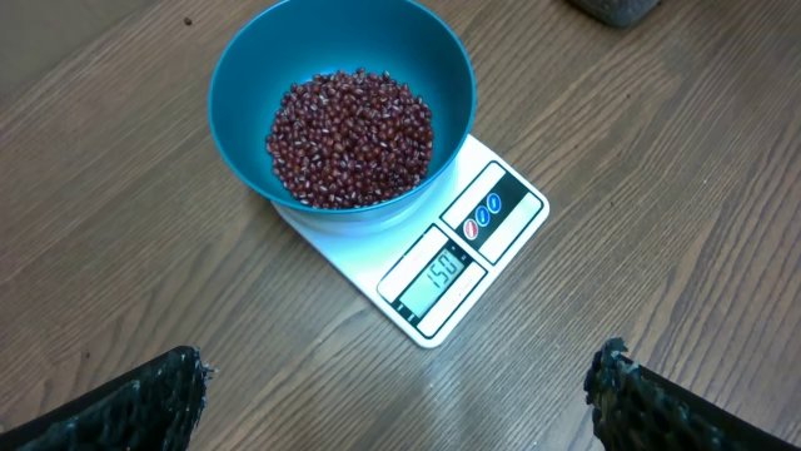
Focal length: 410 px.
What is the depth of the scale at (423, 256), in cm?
32.9
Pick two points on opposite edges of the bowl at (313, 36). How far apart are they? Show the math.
Actual size ~ 16.4 cm
Edges: (208, 107), (474, 107)
Size in the image = 474 - 208 = 266 px
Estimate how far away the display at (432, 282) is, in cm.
30.5
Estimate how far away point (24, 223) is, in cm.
33.8
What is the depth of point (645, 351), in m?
0.301
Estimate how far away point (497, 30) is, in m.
0.397
